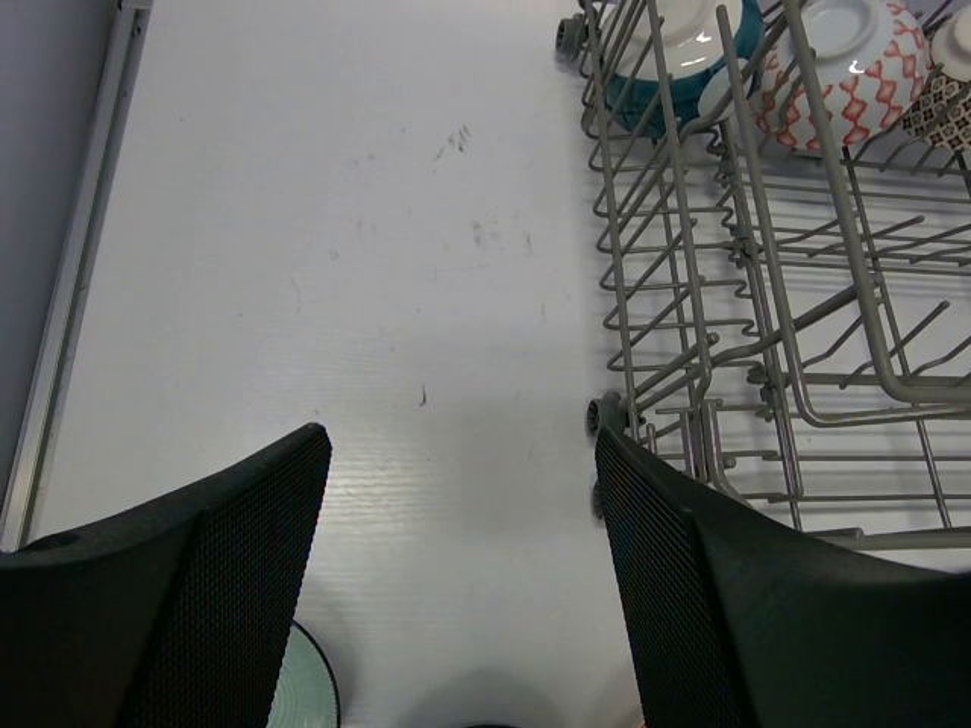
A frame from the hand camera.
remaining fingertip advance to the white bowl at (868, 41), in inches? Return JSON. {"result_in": 13.3}
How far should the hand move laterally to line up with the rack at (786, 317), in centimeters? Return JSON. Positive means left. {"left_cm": -11.8}
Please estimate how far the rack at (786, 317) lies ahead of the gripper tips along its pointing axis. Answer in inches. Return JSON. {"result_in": 2.9}
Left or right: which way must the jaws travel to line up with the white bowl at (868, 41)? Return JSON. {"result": "right"}
